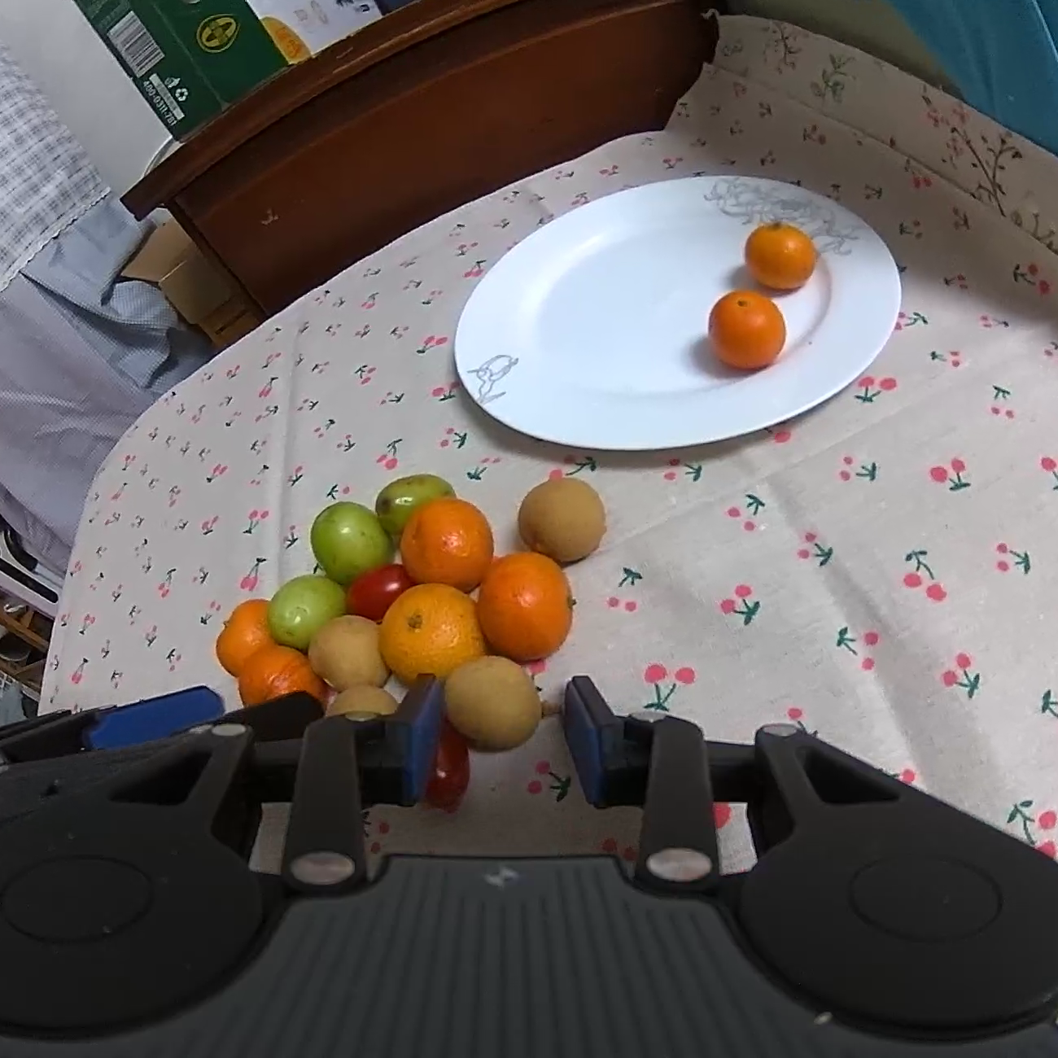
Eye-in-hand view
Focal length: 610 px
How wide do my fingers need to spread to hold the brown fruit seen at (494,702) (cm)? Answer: approx. 2.8 cm
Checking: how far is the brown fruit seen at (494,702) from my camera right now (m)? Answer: approx. 0.158 m
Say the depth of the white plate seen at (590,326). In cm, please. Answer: approx. 25.8 cm
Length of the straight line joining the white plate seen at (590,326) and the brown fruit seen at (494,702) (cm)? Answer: approx. 17.7 cm
